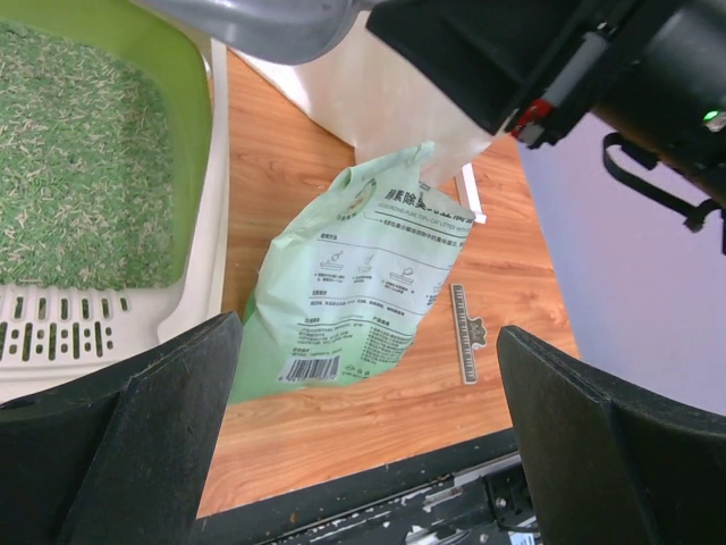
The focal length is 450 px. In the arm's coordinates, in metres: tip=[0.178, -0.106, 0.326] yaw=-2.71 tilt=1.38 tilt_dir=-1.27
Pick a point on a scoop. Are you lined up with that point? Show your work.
Scoop: pixel (276, 31)
Going straight down, the gripper lands at: (156, 428)
Gap right in the picture ≈ -0.039 m (as if seen from straight overhead; perspective puts the point's pixel right of the landing spot)
Gap up in the picture ≈ 0.176 m
Picture right, in the arm's axes = (cos(yaw), sin(yaw)) = (cos(-2.71), sin(-2.71)) = (-0.908, -0.418)
Picture up, in the arm's axes = (-sin(yaw), cos(yaw)) = (0.418, -0.908)
Move = gap right · picture right + gap up · picture up = -0.039 · (-0.908, -0.418) + 0.176 · (0.418, -0.908) = (0.109, -0.144) m
Target = tip + move = (0.178, -0.106) + (0.109, -0.144) = (0.287, -0.250) m
Distance to move = √(0.109² + (-0.144)²) = 0.181 m
Lined up (within 0.02 m)? 0.181 ≥ 0.02, so no
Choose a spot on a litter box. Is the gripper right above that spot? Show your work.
Litter box: pixel (59, 334)
Going straight down, the gripper lands at: (156, 428)
Gap right in the picture ≈ -0.089 m
Gap up in the picture ≈ 0.040 m
Picture right, in the arm's axes = (cos(yaw), sin(yaw)) = (cos(-2.71), sin(-2.71)) = (-0.908, -0.418)
Picture up, in the arm's axes = (-sin(yaw), cos(yaw)) = (0.418, -0.908)
Move = gap right · picture right + gap up · picture up = -0.089 · (-0.908, -0.418) + 0.040 · (0.418, -0.908) = (0.098, 0.001) m
Target = tip + move = (0.178, -0.106) + (0.098, 0.001) = (0.276, -0.105) m
Distance to move = √(0.098² + 0.001²) = 0.098 m
Lined up (within 0.02 m)? 0.098 ≥ 0.02, so no
